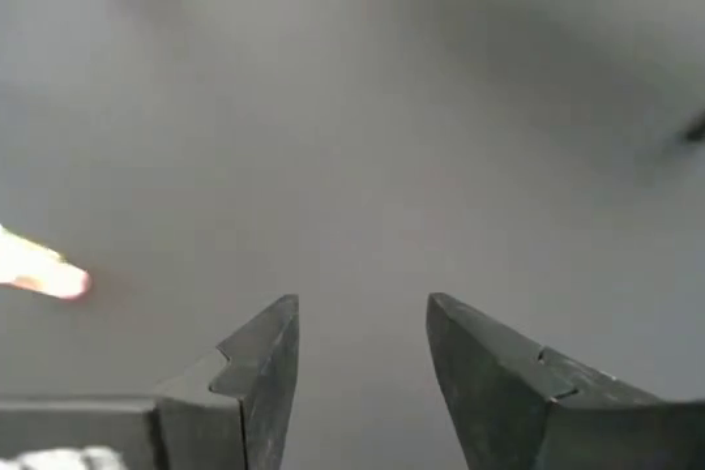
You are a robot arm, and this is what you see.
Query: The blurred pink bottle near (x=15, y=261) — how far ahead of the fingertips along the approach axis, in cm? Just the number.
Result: 12.8
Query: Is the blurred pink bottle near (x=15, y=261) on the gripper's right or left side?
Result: left
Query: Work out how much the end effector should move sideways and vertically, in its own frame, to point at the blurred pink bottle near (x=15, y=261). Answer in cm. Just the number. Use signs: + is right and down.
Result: -19.1, 4.4
